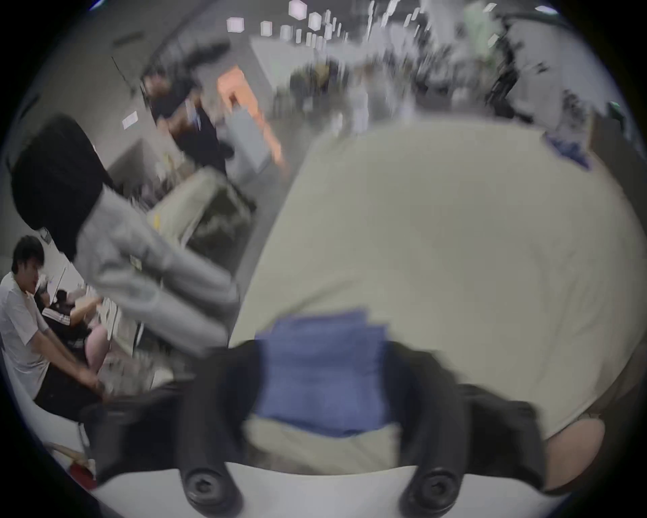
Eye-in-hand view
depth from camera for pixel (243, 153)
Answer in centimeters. It's about 197.0 cm away.
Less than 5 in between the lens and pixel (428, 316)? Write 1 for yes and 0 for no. 0
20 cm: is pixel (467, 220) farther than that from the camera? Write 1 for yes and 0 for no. 1
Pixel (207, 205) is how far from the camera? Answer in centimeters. 108.7 cm.
